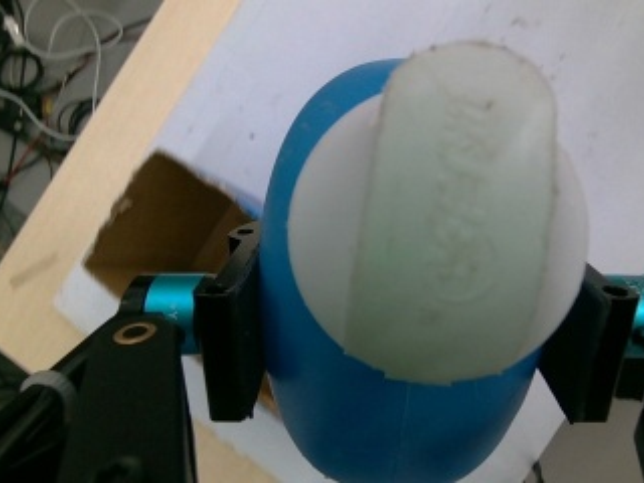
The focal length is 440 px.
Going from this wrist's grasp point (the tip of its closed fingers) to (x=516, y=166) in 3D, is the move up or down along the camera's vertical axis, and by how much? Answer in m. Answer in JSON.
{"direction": "up", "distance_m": 0.017}

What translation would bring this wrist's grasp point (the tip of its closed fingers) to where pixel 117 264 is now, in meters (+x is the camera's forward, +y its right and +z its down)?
(0.243, -0.178, 0.011)

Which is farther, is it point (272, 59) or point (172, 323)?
point (272, 59)

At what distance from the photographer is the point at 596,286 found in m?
0.08

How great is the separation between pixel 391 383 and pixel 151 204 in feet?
0.96

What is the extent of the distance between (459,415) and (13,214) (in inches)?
61.65

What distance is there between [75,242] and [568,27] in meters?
0.56

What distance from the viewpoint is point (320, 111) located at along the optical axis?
8.2cm

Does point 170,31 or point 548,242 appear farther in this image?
point 170,31

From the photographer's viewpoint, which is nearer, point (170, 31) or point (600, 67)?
point (600, 67)

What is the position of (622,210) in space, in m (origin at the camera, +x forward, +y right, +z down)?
(0.392, 0.286, -0.030)

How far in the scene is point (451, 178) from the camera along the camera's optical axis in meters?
0.06

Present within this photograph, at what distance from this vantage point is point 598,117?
398mm

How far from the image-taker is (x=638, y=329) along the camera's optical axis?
7.7 cm

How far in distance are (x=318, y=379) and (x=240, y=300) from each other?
21 millimetres

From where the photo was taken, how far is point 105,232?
0.31 meters

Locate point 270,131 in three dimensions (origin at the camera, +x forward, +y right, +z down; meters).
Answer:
(0.458, -0.052, -0.113)

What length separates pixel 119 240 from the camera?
33.2cm

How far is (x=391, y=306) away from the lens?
6.1 cm

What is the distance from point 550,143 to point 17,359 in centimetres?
60.7

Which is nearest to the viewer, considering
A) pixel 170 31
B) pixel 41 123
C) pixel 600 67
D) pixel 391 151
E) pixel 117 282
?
pixel 391 151

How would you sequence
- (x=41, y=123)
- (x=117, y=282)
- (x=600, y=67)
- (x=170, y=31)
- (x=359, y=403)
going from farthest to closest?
(x=41, y=123), (x=170, y=31), (x=600, y=67), (x=117, y=282), (x=359, y=403)

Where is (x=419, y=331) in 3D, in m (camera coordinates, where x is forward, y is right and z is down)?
(0.061, 0.014, 0.013)

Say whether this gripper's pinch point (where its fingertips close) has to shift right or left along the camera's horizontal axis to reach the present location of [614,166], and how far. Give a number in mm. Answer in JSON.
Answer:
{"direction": "right", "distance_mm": 261}

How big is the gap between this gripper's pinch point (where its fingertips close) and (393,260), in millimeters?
55

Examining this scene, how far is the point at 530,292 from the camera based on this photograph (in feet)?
0.19

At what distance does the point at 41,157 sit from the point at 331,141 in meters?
1.52
